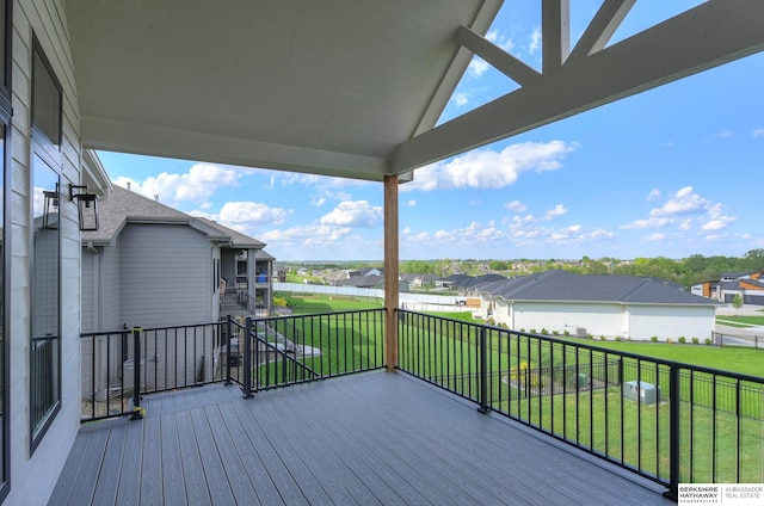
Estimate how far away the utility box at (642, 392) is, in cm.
275.2
